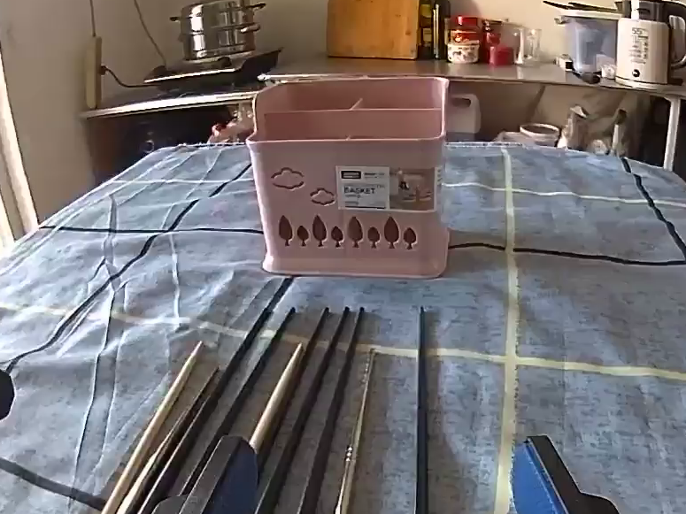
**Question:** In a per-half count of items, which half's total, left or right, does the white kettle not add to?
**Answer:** left

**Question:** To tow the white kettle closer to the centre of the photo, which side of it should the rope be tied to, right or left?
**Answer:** left

